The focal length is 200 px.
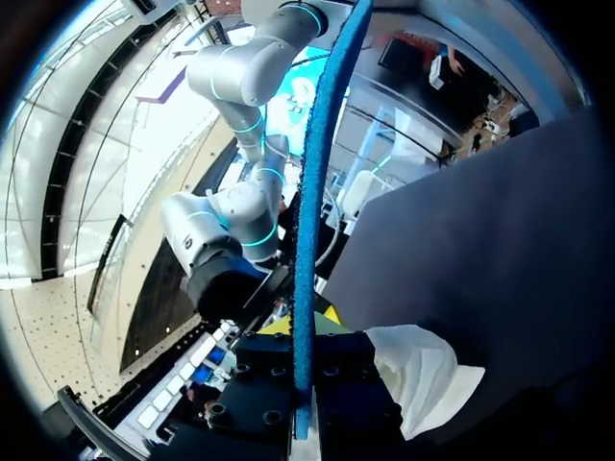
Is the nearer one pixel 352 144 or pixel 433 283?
pixel 433 283

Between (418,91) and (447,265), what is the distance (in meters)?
1.702

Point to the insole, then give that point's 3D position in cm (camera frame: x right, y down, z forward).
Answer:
(310, 192), at (0.1, -1.2, 5.7)

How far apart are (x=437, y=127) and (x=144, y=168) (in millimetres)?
5892

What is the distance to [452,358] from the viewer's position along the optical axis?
0.113 m

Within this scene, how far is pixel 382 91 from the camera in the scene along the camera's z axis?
1.269 metres

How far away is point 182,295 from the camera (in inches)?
242.70

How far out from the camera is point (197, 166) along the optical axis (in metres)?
5.009

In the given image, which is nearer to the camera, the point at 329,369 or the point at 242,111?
the point at 329,369

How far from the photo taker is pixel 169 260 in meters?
5.470

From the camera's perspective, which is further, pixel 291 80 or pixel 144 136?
pixel 144 136

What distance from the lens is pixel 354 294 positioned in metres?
0.560

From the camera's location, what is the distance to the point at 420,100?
1.194 metres

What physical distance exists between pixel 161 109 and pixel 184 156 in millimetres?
1573

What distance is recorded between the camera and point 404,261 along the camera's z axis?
37.5 cm

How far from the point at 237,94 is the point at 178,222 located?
0.236 metres

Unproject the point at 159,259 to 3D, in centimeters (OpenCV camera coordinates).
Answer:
(-451.9, 75.8, 505.0)

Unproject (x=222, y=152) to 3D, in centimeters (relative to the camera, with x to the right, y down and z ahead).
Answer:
(-250.0, -249.1, 538.2)
